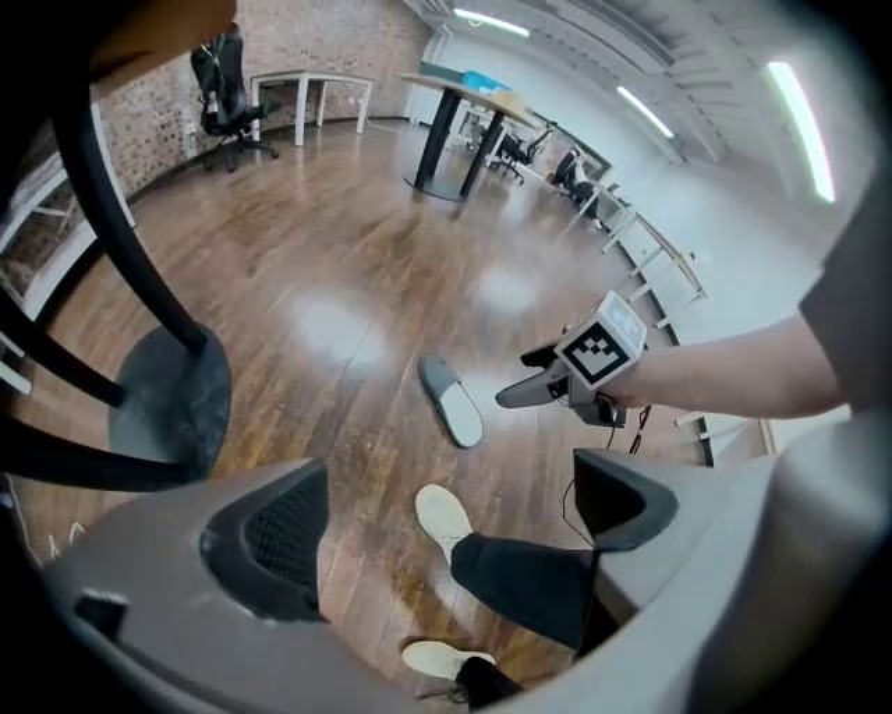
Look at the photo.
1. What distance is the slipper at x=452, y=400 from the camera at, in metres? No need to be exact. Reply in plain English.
The z-distance from the camera to the slipper at x=452, y=400 is 0.66 m.
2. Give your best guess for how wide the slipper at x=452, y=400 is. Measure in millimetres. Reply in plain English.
The width across the slipper at x=452, y=400 works out to 116 mm.
